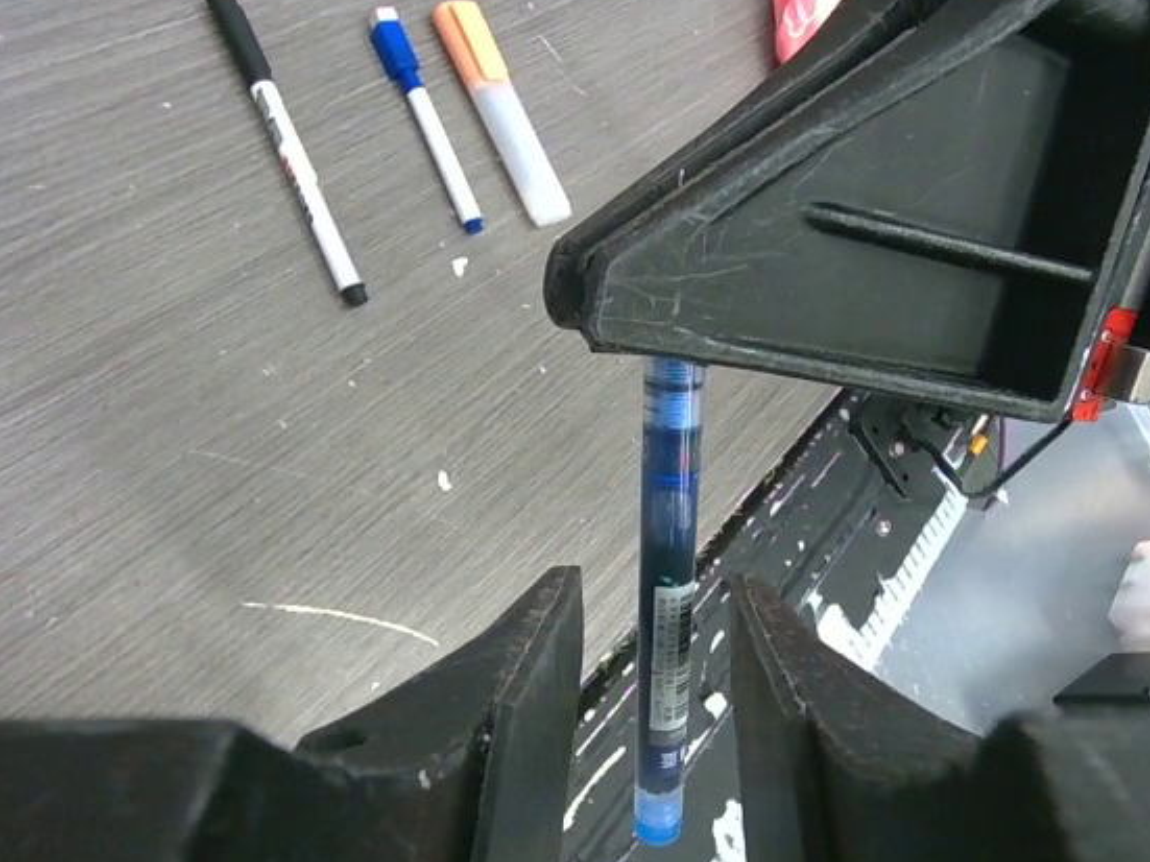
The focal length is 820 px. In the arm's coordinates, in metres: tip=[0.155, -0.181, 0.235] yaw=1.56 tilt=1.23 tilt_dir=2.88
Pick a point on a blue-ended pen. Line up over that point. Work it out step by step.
Blue-ended pen: pixel (671, 435)
Spot straight below the gripper: (652, 582)
Error right in the image ≈ -0.013 m (as if seen from straight overhead; perspective puts the point's pixel right of the landing spot)
Error up in the image ≈ 0.019 m
Image right, in the arm's axes = (cos(yaw), sin(yaw)) = (cos(1.56), sin(1.56)) = (0.011, 1.000)
Image up, in the arm's axes = (-sin(yaw), cos(yaw)) = (-1.000, 0.011)
Move = error right * image right + error up * image up = -0.013 * (0.011, 1.000) + 0.019 * (-1.000, 0.011) = (-0.019, -0.013) m
New position = tip + move = (0.155, -0.181) + (-0.019, -0.013) = (0.136, -0.194) m
Distance to move = sqrt((-0.019)^2 + (-0.013)^2) = 0.023 m
Already lined up (within 0.02 m)? 0.023 >= 0.02, so no
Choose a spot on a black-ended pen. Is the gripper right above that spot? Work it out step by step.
Black-ended pen: pixel (234, 28)
Spot straight below the gripper: (652, 582)
Error right in the image ≈ -0.074 m
Error up in the image ≈ 0.252 m
Image right, in the arm's axes = (cos(yaw), sin(yaw)) = (cos(1.56), sin(1.56)) = (0.011, 1.000)
Image up, in the arm's axes = (-sin(yaw), cos(yaw)) = (-1.000, 0.011)
Move = error right * image right + error up * image up = -0.074 * (0.011, 1.000) + 0.252 * (-1.000, 0.011) = (-0.253, -0.071) m
New position = tip + move = (0.155, -0.181) + (-0.253, -0.071) = (-0.098, -0.252) m
Distance to move = sqrt((-0.253)^2 + (-0.071)^2) = 0.263 m
Lined up (within 0.02 m)? 0.263 >= 0.02, so no
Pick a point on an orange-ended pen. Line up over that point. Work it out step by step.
Orange-ended pen: pixel (462, 26)
Spot straight below the gripper: (652, 582)
Error right in the image ≈ 0.020 m (as if seen from straight overhead; perspective puts the point's pixel left of the landing spot)
Error up in the image ≈ 0.302 m
Image right, in the arm's axes = (cos(yaw), sin(yaw)) = (cos(1.56), sin(1.56)) = (0.011, 1.000)
Image up, in the arm's axes = (-sin(yaw), cos(yaw)) = (-1.000, 0.011)
Move = error right * image right + error up * image up = 0.020 * (0.011, 1.000) + 0.302 * (-1.000, 0.011) = (-0.302, 0.023) m
New position = tip + move = (0.155, -0.181) + (-0.302, 0.023) = (-0.147, -0.158) m
Distance to move = sqrt((-0.302)^2 + 0.023^2) = 0.303 m
Already lined up (within 0.02 m)? 0.303 >= 0.02, so no
